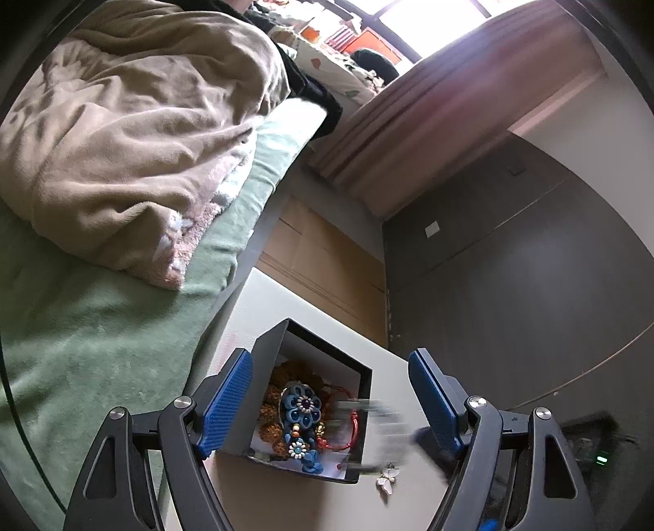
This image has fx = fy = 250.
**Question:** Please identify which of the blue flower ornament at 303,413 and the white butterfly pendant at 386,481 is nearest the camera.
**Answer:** the blue flower ornament

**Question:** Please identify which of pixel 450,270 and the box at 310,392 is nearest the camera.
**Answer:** the box at 310,392

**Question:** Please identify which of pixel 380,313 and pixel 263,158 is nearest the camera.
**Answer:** pixel 263,158

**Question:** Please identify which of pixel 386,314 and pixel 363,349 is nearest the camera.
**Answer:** pixel 363,349

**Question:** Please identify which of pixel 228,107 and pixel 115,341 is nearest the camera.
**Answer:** pixel 115,341

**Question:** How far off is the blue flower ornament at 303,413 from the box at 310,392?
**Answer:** 23 mm

